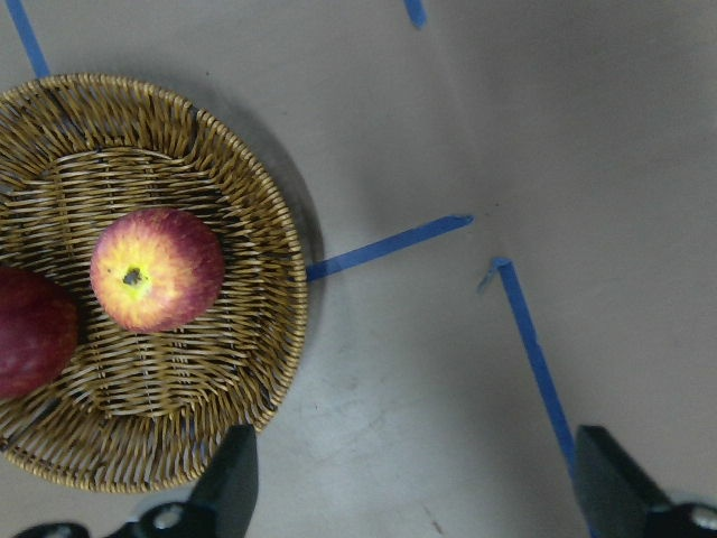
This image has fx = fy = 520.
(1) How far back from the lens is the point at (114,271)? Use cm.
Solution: 27.1
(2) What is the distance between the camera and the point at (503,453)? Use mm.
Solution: 345
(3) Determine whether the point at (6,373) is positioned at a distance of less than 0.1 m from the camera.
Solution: Nope.
